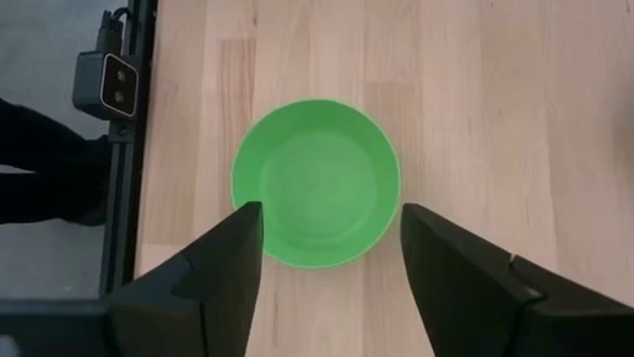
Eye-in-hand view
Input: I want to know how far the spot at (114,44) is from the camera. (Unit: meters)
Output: About 0.319 m
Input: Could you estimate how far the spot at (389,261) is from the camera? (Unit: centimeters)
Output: About 31.6 cm
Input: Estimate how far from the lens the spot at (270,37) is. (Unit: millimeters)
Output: About 345 mm
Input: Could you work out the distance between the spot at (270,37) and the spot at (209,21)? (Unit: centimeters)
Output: About 6.1 cm
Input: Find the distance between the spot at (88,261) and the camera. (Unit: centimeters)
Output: About 118.7 cm
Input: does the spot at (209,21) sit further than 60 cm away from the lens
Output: No
